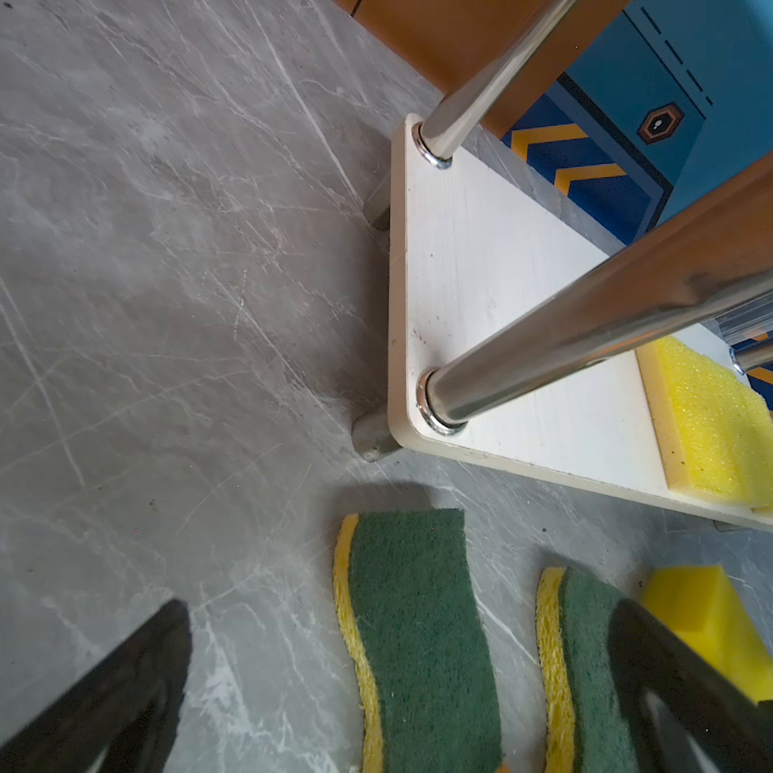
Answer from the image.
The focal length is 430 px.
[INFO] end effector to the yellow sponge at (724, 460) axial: 20 cm
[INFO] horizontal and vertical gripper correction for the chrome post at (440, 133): right: 3 cm, then up: 9 cm
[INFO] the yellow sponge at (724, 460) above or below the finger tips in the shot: above
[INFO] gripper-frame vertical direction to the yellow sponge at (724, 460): down
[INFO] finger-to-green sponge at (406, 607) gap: 12 cm
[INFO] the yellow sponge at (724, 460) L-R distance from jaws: right: 25 cm
